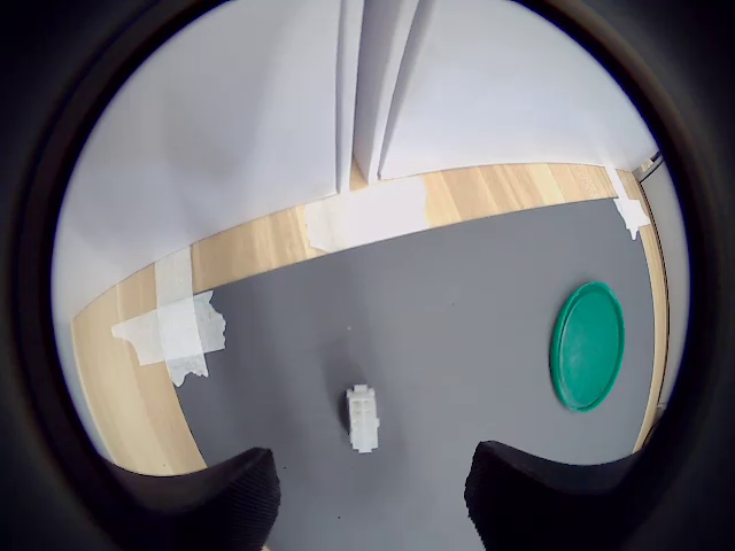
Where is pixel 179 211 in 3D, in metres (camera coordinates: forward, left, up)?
(0.110, 0.082, 0.031)

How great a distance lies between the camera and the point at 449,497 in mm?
129

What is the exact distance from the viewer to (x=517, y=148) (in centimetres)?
14.8

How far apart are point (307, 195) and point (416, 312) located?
0.075 m

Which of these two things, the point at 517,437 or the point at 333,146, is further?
the point at 517,437

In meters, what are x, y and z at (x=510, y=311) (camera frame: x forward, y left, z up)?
(0.153, -0.071, -0.014)

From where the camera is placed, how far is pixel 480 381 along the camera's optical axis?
14.4 centimetres

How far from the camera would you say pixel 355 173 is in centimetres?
16.2

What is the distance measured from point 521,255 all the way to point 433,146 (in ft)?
0.251

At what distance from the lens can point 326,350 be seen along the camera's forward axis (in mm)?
144

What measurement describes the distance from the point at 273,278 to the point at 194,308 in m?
0.048

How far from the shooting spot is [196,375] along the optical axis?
13.5 centimetres

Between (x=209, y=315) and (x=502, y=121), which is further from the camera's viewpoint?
(x=209, y=315)

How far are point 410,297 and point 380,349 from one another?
2.7cm

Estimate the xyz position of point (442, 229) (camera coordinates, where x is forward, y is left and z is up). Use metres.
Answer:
(0.159, -0.036, 0.028)

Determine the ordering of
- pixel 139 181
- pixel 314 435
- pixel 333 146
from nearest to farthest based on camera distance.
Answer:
pixel 139 181, pixel 333 146, pixel 314 435

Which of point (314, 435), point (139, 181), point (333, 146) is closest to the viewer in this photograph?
point (139, 181)

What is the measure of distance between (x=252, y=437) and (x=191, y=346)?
56mm

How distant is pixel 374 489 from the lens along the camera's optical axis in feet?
0.425

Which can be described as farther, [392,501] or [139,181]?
[392,501]

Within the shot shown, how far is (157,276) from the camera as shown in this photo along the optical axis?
144 millimetres

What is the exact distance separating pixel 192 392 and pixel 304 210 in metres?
0.114

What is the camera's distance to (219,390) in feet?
0.444
